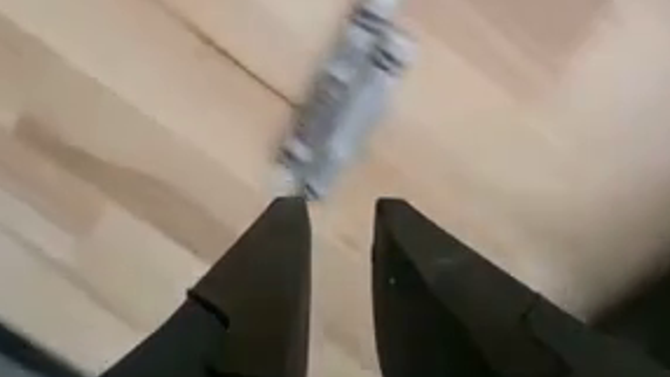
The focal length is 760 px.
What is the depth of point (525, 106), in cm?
25.8
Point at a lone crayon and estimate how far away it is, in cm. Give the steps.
Location: (345, 99)
Opposite edges: (315, 67), (387, 106)
Span in the image = √((387 − 315)² + (106 − 67)²) = 82 px
True span ≈ 2.9 cm
Distance from the camera = focal length × true span / span in the image = 760 × 2.9 / 82 = 26.9 cm
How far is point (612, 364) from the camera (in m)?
0.063
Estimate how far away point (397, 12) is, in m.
0.250
